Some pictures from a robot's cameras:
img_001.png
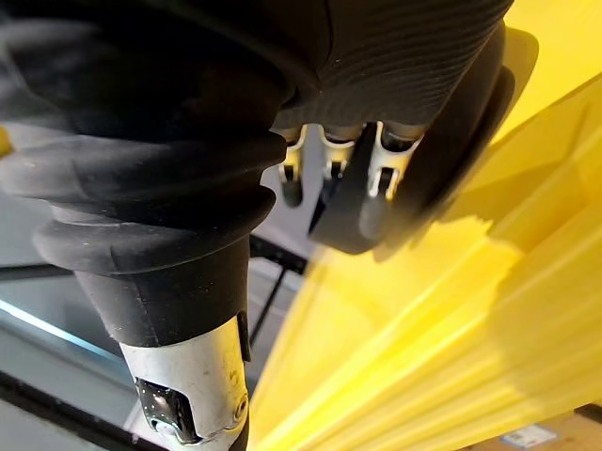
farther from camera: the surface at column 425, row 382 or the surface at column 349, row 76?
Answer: the surface at column 425, row 382
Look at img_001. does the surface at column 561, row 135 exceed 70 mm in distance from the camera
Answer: yes
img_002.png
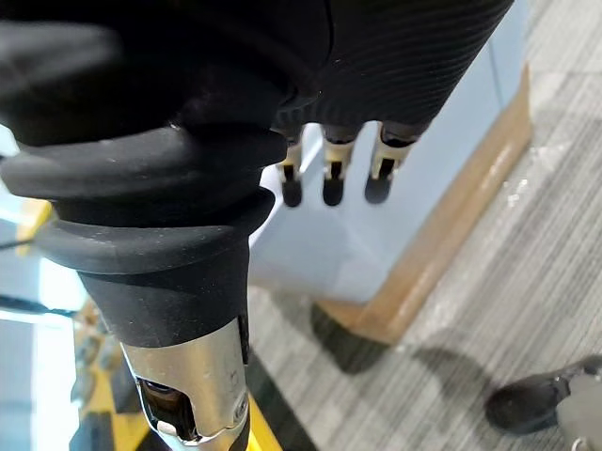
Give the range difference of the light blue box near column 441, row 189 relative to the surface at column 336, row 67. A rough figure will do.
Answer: 420 mm
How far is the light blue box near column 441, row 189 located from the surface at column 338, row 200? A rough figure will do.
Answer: 376 mm
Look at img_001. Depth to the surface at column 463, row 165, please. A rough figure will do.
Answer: 155 mm
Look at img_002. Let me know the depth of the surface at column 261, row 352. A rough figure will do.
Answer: 752 mm
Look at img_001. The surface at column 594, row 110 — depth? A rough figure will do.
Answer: 100 mm
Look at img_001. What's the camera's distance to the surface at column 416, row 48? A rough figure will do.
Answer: 63 mm
